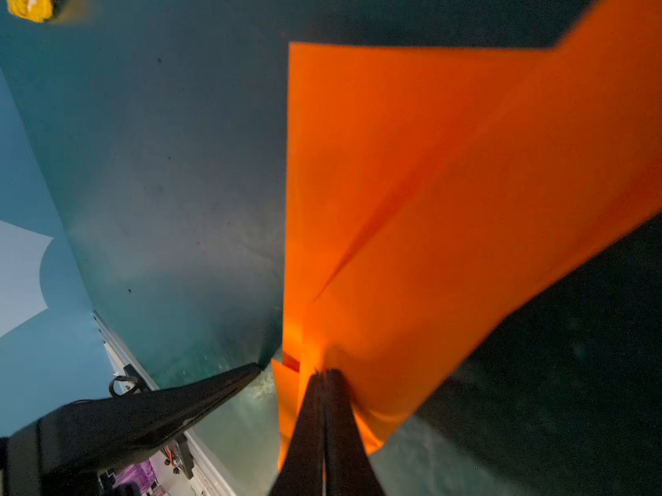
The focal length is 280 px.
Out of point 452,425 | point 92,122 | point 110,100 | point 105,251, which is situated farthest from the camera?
point 105,251

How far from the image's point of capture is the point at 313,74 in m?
0.07

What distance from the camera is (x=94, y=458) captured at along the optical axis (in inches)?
4.65

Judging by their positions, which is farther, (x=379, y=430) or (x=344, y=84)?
(x=379, y=430)

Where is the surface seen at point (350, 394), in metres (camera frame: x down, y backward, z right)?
(0.046, -0.097, 0.006)

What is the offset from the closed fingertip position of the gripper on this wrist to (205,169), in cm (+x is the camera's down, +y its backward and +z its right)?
(-7.8, -2.3, -5.0)

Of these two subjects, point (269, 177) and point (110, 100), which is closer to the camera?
point (269, 177)

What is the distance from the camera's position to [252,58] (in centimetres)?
8.3

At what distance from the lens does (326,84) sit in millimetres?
66

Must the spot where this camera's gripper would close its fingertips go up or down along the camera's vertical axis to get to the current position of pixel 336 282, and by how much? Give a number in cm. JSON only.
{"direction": "up", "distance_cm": 3.5}

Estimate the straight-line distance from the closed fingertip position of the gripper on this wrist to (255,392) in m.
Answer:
0.09

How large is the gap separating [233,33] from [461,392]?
4.74 inches

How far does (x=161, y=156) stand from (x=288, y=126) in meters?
0.10

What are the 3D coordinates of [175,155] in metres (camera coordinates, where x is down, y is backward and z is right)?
(-0.043, -0.132, -0.078)

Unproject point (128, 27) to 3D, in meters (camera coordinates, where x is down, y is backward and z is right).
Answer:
(-0.098, -0.121, -0.096)

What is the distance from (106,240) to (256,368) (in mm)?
255

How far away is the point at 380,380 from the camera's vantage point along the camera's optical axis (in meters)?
0.09

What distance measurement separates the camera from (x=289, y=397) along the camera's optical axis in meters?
0.14

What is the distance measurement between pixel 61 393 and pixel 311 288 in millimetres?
758

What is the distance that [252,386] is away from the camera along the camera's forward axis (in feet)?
0.54

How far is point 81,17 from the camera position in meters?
0.15

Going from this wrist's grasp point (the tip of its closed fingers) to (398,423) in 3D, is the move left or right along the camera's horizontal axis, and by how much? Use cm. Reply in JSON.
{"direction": "right", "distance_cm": 2.8}

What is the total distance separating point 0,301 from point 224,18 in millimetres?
665

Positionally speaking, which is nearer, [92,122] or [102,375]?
[92,122]

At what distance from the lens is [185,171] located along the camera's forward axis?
0.430 feet

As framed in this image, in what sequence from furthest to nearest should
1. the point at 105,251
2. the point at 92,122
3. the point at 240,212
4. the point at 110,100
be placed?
the point at 105,251, the point at 92,122, the point at 110,100, the point at 240,212

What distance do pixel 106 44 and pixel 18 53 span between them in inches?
11.25
